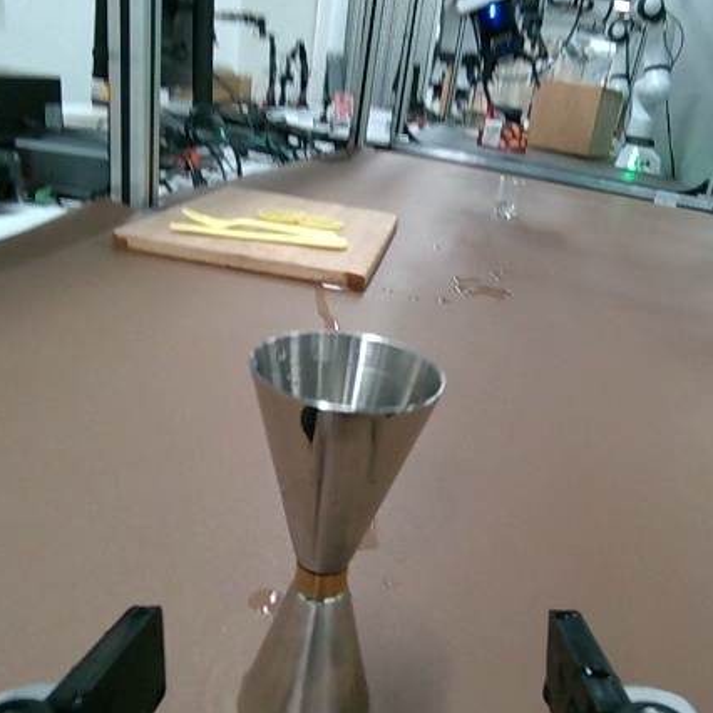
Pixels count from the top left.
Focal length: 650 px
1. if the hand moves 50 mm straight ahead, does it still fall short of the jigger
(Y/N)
N.
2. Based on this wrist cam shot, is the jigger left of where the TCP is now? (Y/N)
Y.
